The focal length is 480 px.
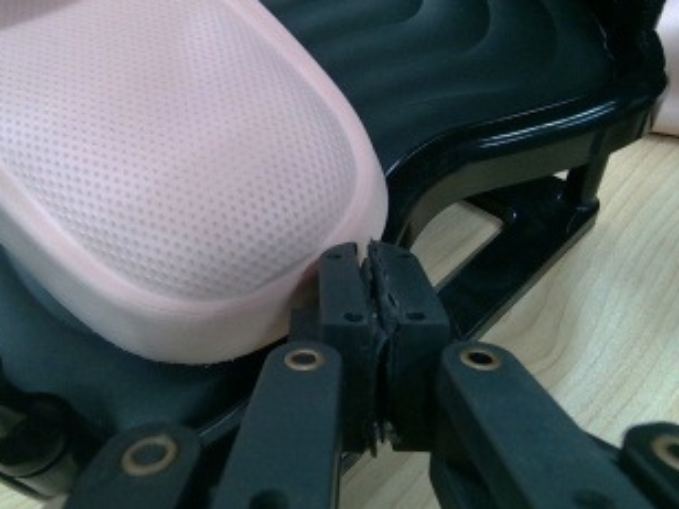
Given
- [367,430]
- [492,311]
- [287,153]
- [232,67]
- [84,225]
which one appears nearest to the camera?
[367,430]

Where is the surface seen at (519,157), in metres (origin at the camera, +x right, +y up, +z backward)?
(0.061, 0.033, -0.166)

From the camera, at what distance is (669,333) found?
0.738ft

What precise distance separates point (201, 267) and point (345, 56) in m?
0.12

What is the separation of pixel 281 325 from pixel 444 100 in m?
0.11

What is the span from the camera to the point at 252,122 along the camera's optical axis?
0.14 m

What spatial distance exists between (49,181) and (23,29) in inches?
2.84

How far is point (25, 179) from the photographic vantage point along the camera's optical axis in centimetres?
12.2

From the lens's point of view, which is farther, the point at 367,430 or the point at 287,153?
the point at 287,153

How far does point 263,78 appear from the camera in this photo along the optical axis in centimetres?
14.9

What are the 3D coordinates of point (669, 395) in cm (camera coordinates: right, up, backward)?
(13.8, -5.9, -20.6)

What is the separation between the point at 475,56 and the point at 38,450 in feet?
0.64

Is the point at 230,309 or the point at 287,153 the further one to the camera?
the point at 287,153

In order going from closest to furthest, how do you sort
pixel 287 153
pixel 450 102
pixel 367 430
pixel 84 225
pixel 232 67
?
1. pixel 367 430
2. pixel 84 225
3. pixel 287 153
4. pixel 232 67
5. pixel 450 102

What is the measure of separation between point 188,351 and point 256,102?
3.06 inches

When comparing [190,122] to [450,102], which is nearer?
[190,122]

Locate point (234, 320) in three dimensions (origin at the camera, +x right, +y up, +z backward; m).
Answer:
(-0.024, -0.015, -0.107)

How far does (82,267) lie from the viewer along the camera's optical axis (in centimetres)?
10.0

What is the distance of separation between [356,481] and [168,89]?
164mm

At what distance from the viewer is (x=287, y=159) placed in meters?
0.13

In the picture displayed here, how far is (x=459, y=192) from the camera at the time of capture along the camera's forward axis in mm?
166

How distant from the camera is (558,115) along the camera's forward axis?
0.17m

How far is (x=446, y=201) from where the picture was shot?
16.5 centimetres
